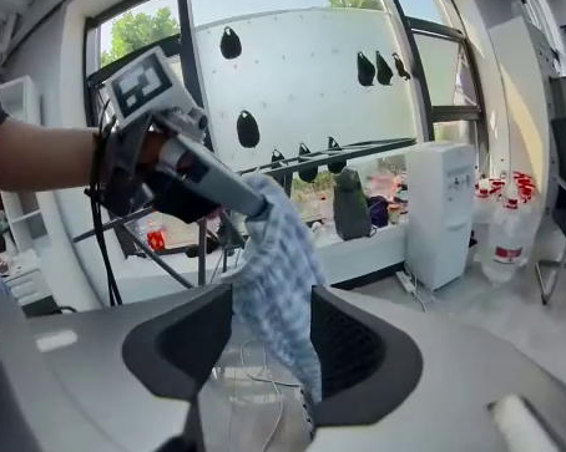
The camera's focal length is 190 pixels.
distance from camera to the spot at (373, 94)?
111.5 cm

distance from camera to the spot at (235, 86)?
102.1 cm

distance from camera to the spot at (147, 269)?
112.8 cm

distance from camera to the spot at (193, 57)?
83.2 cm

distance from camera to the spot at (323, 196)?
125.9 cm

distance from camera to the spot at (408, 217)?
107.8 cm

